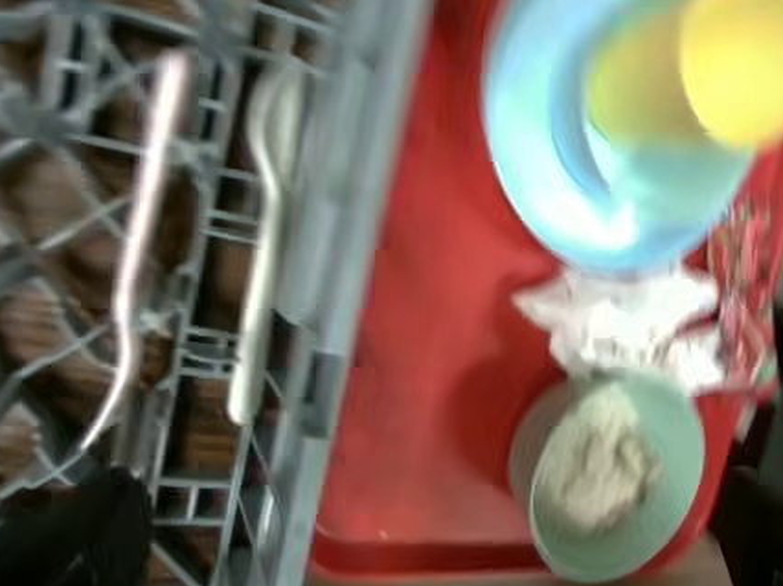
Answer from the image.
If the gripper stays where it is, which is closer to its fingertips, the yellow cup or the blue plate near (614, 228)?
yellow cup
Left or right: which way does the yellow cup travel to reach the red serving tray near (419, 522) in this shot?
left
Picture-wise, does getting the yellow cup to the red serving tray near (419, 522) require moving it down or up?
down
